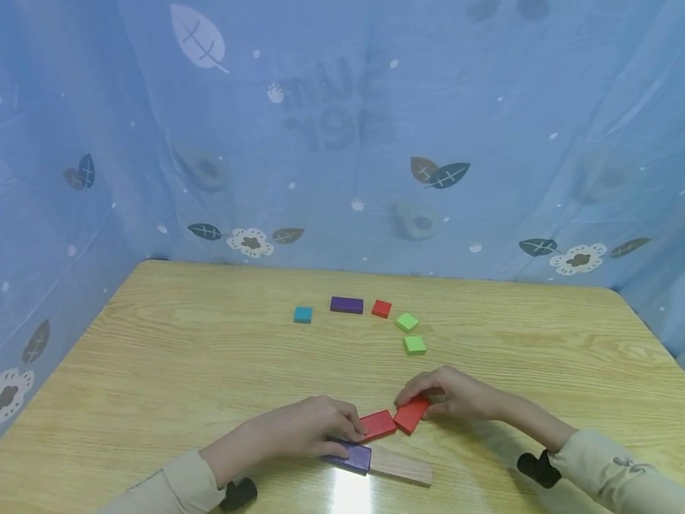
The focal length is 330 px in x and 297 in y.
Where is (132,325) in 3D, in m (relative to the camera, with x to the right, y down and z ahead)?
(-0.377, 0.136, 0.565)

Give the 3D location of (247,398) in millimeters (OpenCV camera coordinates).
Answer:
(-142, 232, 482)

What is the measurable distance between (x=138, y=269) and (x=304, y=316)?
39.1 centimetres

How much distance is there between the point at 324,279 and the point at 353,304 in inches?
3.77

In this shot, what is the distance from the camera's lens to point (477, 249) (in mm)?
643

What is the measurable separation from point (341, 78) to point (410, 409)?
0.50 m

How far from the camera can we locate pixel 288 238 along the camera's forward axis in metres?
0.64

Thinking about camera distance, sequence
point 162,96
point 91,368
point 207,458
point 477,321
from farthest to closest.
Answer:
point 477,321 → point 91,368 → point 162,96 → point 207,458

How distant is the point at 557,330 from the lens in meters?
0.62

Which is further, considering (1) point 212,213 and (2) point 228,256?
(2) point 228,256

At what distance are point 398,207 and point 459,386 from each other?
31.3 cm

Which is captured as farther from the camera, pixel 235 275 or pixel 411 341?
pixel 235 275

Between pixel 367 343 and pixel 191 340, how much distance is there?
0.982 feet

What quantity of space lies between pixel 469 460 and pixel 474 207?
0.41m

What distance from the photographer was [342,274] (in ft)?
2.30

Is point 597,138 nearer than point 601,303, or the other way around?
point 597,138

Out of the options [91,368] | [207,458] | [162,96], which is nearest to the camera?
[207,458]

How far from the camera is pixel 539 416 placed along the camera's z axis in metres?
0.39

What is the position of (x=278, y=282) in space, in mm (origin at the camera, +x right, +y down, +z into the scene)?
(-132, 58, 674)

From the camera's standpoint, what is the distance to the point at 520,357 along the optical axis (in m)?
0.57

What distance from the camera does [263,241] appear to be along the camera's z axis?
65.3cm

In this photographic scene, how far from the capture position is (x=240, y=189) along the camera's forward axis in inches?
21.94

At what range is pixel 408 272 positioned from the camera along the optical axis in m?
0.71
